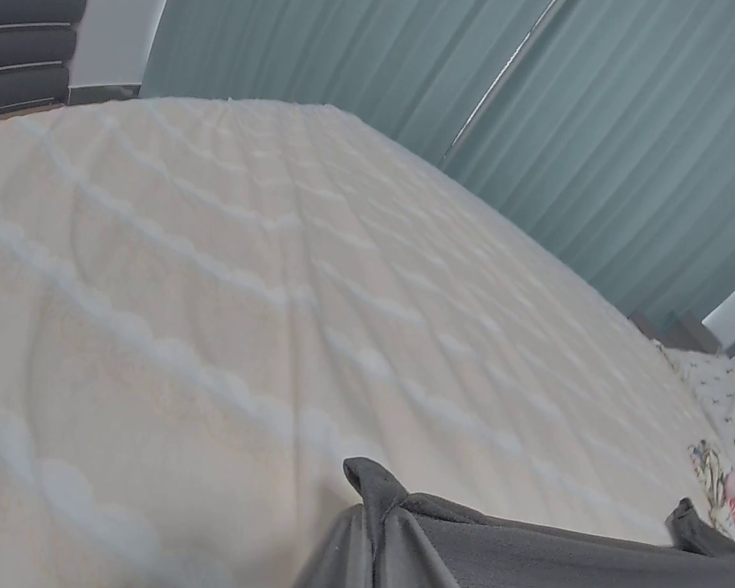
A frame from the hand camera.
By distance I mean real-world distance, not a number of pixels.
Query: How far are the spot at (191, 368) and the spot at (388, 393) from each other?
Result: 113 mm
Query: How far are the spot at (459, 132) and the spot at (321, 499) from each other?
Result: 1544 mm
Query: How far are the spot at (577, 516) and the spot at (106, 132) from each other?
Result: 529 mm
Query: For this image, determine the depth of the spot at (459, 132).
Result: 1375 mm
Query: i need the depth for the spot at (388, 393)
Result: 196 mm
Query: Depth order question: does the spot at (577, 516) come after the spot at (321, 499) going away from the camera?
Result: yes
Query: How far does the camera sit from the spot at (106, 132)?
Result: 258 mm
